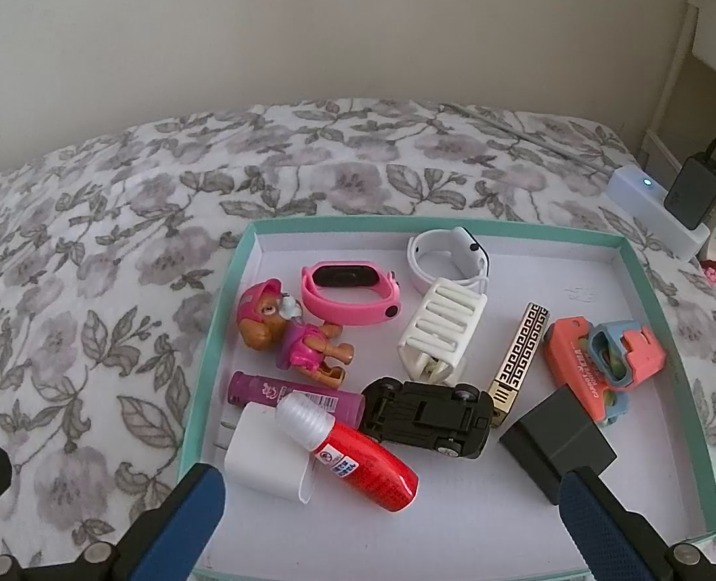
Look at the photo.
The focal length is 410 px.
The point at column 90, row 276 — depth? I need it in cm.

~31.5 centimeters.

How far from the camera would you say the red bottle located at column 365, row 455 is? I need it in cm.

~16.8 centimeters.

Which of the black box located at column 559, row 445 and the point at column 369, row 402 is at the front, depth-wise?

The black box located at column 559, row 445.

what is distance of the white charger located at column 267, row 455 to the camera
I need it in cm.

~17.9 centimeters.

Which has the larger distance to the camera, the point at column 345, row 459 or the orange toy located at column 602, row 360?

The orange toy located at column 602, row 360.

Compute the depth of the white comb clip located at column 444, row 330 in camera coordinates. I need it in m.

~0.195 meters.

